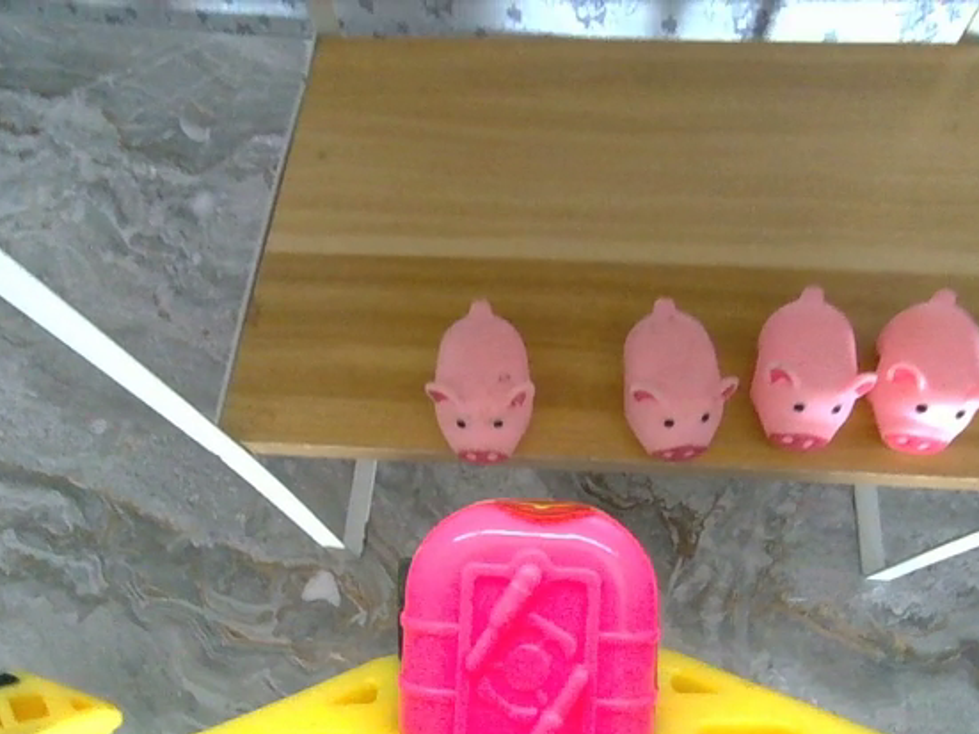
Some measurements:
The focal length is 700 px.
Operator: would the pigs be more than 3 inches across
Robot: no
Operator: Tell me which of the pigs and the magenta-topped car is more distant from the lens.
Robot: pigs
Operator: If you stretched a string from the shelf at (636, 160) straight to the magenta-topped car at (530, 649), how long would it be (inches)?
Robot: 10
